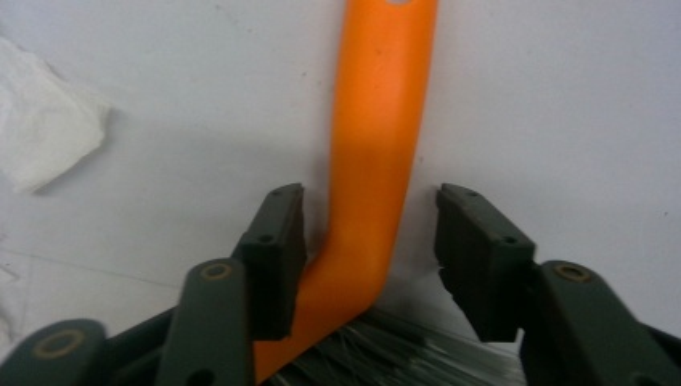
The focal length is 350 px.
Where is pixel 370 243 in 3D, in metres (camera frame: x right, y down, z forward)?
(0.008, 0.014, 0.093)

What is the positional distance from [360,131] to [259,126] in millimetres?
37

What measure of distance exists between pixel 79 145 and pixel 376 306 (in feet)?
0.34

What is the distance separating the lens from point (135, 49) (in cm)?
10.1

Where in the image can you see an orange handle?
(378, 121)

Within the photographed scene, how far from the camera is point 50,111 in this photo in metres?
0.10

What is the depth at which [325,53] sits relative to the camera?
4.00 inches

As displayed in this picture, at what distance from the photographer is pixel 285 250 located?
0.223 feet

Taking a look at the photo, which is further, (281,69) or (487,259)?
(281,69)

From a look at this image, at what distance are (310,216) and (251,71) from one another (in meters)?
0.05

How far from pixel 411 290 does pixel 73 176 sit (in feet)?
0.36

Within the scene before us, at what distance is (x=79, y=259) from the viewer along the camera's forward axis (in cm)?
10.7

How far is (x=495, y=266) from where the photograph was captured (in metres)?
0.07

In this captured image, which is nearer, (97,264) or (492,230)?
(492,230)

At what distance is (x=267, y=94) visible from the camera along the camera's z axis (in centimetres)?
10.3

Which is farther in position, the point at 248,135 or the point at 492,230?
the point at 248,135

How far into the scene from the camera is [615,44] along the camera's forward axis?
10.2 cm

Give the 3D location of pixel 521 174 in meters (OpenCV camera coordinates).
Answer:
(0.055, -0.005, 0.105)
